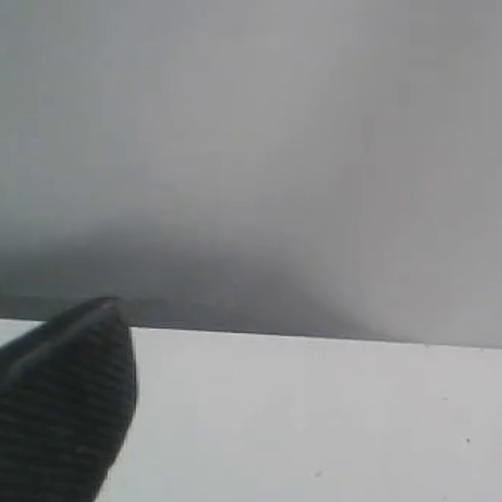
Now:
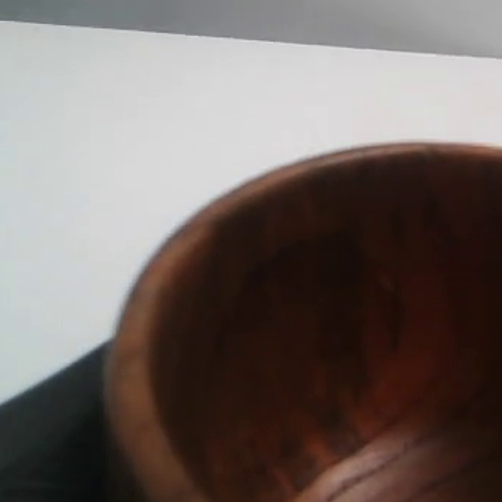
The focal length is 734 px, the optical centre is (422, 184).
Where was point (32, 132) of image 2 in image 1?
[131, 444]
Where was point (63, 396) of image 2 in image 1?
on the gripper
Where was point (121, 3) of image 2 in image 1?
[151, 285]
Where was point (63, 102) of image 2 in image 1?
[142, 412]
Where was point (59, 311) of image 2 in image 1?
out of view
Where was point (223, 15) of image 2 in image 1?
[224, 294]
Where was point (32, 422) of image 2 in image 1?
on the gripper
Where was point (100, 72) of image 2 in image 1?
[158, 377]
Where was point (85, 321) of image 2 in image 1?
out of view
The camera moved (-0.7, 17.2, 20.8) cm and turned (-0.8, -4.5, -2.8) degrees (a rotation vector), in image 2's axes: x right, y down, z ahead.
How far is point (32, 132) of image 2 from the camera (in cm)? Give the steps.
Same point in image 1: (131, 444)
Lens distortion: small
Corrected for the turn = (131, 444) rotated by (0.8, 4.5, 2.8) degrees = (185, 413)
Parallax in y = 413 − 132 = 281 px
Pixels from centre = 413 − 184 = 229 px
Depth = (focal length × move down − pixels from centre × move ahead) ÷ parallax = (734 × 17.2 − 229 × 20.8) ÷ 281 = (12624.8 − 4763.2) ÷ 281 = 7861.6 ÷ 281 = 28.0 cm
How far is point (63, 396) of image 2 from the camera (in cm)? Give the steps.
Same point in image 1: it moves with the camera, so can't triangulate
Depth by eye ≈ 8.2 cm
